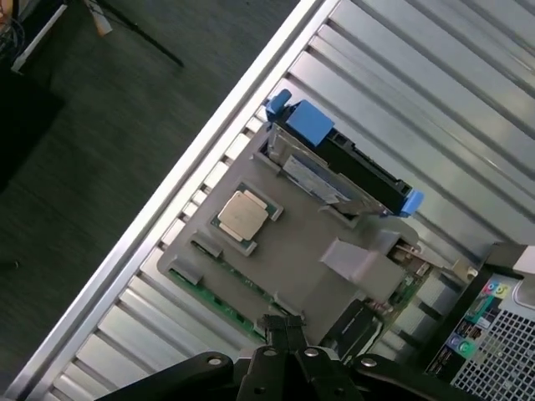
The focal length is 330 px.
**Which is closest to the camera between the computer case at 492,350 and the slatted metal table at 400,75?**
The computer case is nearer the lens.

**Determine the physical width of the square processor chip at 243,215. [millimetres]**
I'd put it at 43 mm.

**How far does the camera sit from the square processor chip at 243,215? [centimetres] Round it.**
Maybe 35 cm.

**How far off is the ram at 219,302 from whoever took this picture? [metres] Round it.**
That's 0.35 m.

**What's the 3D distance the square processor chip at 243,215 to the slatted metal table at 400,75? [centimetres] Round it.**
24 cm

